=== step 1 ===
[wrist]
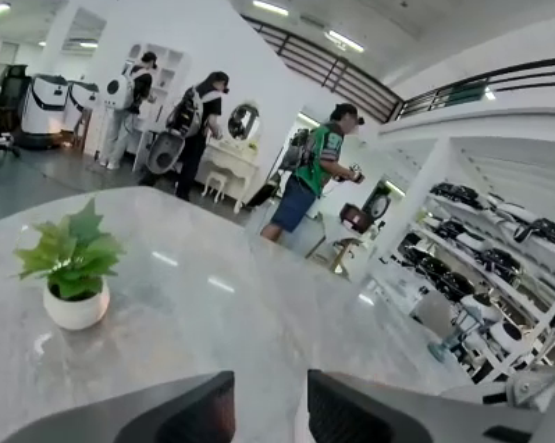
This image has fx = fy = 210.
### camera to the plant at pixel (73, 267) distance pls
0.12 meters

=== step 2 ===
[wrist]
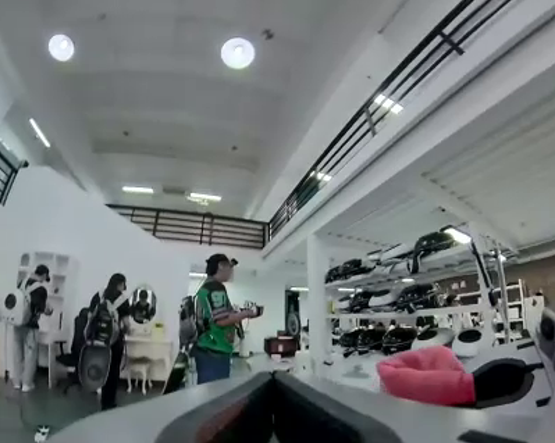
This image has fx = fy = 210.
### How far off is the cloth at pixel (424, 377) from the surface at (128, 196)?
7.32 meters

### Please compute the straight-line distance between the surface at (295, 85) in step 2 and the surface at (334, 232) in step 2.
3.31 meters

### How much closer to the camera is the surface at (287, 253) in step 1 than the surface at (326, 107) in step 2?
3.33 meters

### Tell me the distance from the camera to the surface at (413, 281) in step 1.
2.09 meters

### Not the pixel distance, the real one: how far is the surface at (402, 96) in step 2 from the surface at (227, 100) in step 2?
3.74 meters

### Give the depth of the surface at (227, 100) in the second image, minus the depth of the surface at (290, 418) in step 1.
4.44 meters

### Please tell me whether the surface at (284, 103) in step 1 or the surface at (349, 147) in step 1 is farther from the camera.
the surface at (349, 147) in step 1

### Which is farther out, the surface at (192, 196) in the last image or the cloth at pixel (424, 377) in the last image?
the surface at (192, 196) in the last image

